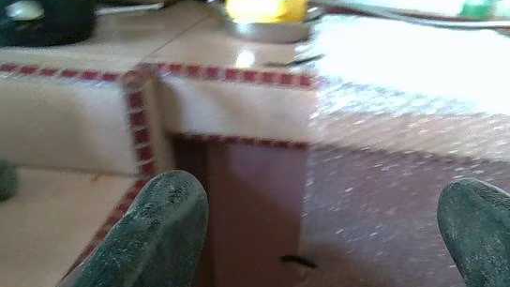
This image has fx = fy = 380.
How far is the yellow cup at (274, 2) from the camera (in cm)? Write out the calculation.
Real size ≈ 11.0 cm
Edges: (226, 2), (307, 2)
Apparent size = 307 − 226 = 81 px
Distance from the camera = focal length × real size ÷ apparent size = 380 × 11.0 ÷ 81 = 51.6 cm
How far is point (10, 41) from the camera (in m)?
0.408
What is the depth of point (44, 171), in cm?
41.9
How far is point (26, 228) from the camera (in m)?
0.346
